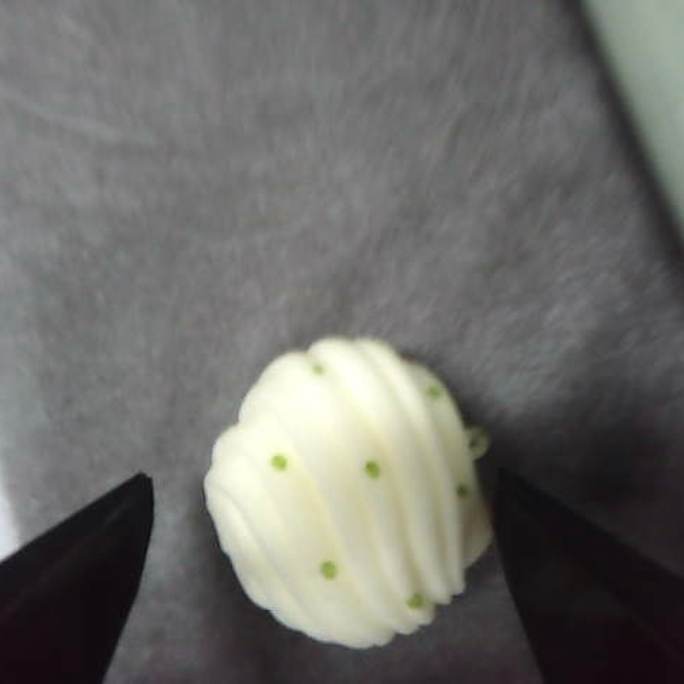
In the real world, how wide is the ridged cream-white bun?
(A) 8.9 inches
(B) 4.2 inches
(C) 0.9 inches
(D) 2.0 inches
=> D
Please report the distance between the lens and the ridged cream-white bun.
(A) 2.6 inches
(B) 4.3 inches
(C) 11.7 inches
(D) 7.1 inches
=> B
